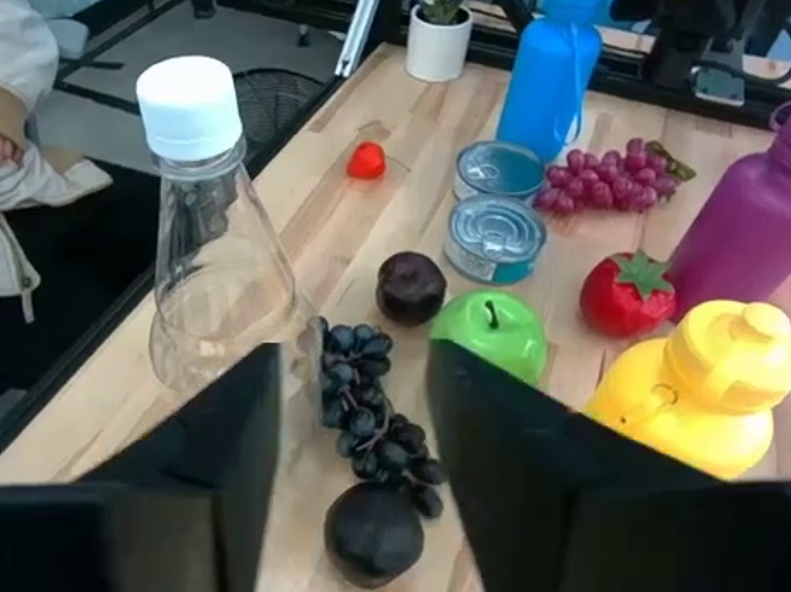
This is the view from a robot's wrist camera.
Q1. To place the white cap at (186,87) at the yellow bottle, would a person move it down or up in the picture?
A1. Down

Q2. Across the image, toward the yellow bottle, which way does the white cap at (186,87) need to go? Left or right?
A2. Right

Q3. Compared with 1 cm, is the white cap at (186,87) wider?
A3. Yes

